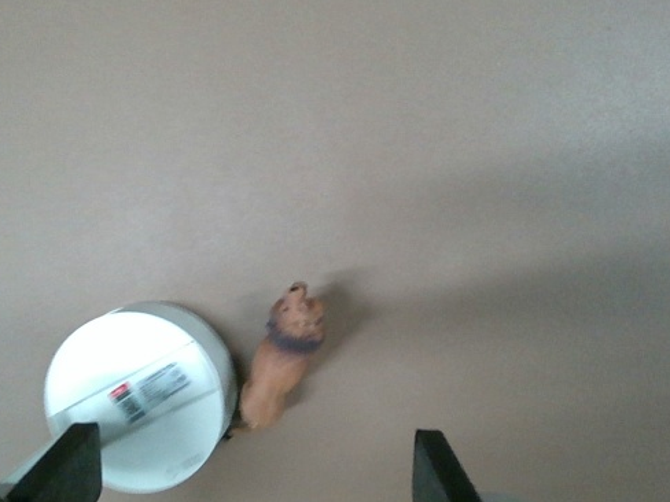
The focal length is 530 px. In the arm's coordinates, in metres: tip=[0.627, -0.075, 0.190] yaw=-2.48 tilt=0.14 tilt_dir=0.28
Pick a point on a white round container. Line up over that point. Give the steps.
White round container: pixel (137, 398)
Spot straight below the gripper: (302, 364)
Offset right in the image ~ -0.110 m
Offset up in the image ~ -0.032 m
Image right, in the arm's axes = (cos(yaw), sin(yaw)) = (cos(-2.48), sin(-2.48)) = (-0.789, -0.614)
Image up, in the arm's axes = (-sin(yaw), cos(yaw)) = (0.614, -0.789)
Move = offset right * image right + offset up * image up = -0.110 * (-0.789, -0.614) + (-0.032) * (0.614, -0.789) = (0.067, 0.093) m
Target = tip + move = (0.627, -0.075) + (0.067, 0.093) = (0.694, 0.018) m
Distance to move = sqrt(0.067**2 + 0.093**2) = 0.115 m
Lined up before moving (within 0.02 m)? 0.115 >= 0.02, so no
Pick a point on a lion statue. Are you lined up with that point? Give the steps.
Lion statue: pixel (283, 365)
Spot straight below the gripper: (302, 364)
Offset right in the image ~ -0.011 m
Offset up in the image ~ -0.001 m
Image right, in the arm's axes = (cos(yaw), sin(yaw)) = (cos(-2.48), sin(-2.48)) = (-0.789, -0.614)
Image up, in the arm's axes = (-sin(yaw), cos(yaw)) = (0.614, -0.789)
Move = offset right * image right + offset up * image up = -0.011 * (-0.789, -0.614) + (-0.001) * (0.614, -0.789) = (0.008, 0.008) m
Target = tip + move = (0.627, -0.075) + (0.008, 0.008) = (0.635, -0.067) m
Distance to move = sqrt(0.008**2 + 0.008**2) = 0.011 m
Lined up (within 0.02 m)? 0.011 < 0.02, so yes
